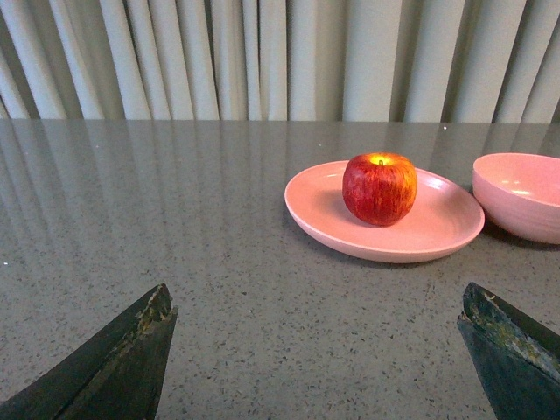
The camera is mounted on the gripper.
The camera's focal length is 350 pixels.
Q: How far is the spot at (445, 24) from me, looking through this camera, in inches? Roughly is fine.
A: It's 24 inches away.
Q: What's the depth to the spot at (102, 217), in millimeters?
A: Somewhere near 372 millimeters.
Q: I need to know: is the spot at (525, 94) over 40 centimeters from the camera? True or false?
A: True
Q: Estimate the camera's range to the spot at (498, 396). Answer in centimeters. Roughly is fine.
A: Approximately 8 centimeters.
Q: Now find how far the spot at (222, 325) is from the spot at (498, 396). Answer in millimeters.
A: 186 millimeters or so.
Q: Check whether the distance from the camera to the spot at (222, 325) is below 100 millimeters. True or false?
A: False
